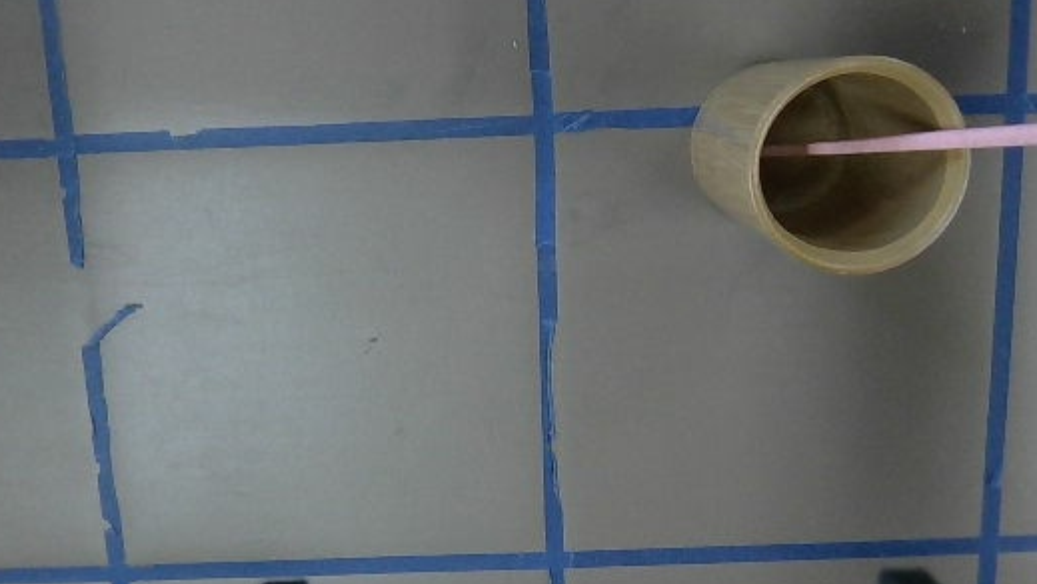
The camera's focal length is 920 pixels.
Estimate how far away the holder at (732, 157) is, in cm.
34.4
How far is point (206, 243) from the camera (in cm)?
48.4
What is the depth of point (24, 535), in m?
0.516
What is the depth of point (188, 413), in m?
0.502
